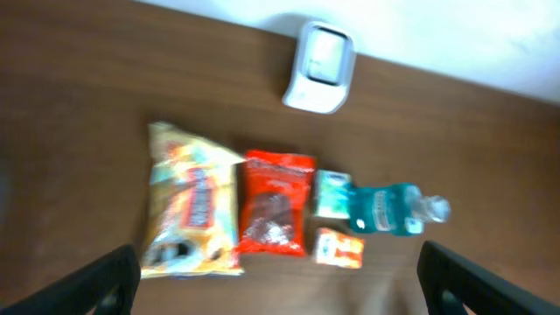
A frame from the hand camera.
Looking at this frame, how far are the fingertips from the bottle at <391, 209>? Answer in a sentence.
Measured at the fingertips, my distance to the bottle at <391, 209> is 344 mm.
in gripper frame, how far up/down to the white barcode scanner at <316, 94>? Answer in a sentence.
The up/down move of the end effector in its own frame that lines it up with the white barcode scanner at <316, 94> is 39 mm down.
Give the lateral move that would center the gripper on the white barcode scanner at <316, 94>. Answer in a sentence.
Measured sideways from the fingers, the position of the white barcode scanner at <316, 94> is 58 mm right.
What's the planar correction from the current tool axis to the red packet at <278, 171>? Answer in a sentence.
To line the gripper up with the red packet at <278, 171> in its own frame, it should move 3 mm left and 135 mm down.
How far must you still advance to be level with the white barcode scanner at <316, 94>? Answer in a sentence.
Only counting the approach direction, the white barcode scanner at <316, 94> is forward of the fingertip plane by 389 mm.
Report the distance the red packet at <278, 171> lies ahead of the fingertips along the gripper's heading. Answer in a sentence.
The fingertips would draw level with the red packet at <278, 171> after a forward move of 305 mm.
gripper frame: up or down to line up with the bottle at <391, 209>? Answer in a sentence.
In the gripper's frame, the vertical direction toward the bottle at <391, 209> is down.
